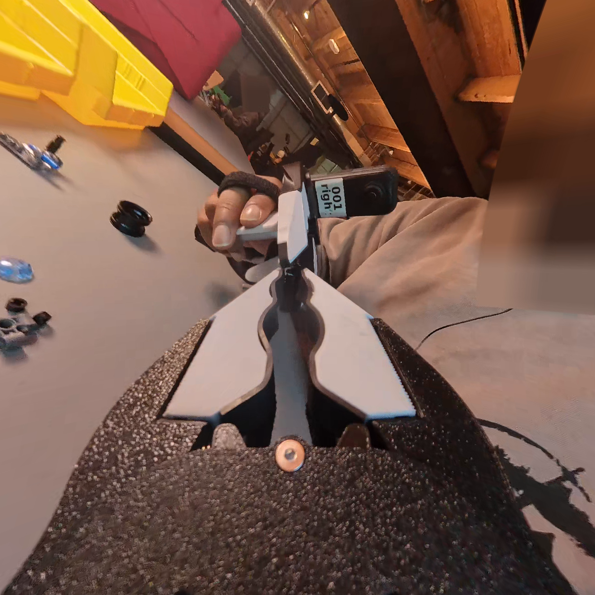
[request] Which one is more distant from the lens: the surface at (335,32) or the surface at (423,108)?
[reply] The surface at (335,32)
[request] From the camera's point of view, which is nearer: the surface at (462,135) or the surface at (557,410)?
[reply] The surface at (557,410)
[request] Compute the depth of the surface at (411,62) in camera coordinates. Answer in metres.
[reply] Around 3.25 m
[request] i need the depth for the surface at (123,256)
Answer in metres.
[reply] Around 0.22 m
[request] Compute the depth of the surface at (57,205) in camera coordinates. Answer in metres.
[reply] Around 0.21 m
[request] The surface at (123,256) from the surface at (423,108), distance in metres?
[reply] Around 4.78 m
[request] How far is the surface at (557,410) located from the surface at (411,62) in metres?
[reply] Around 4.58 m
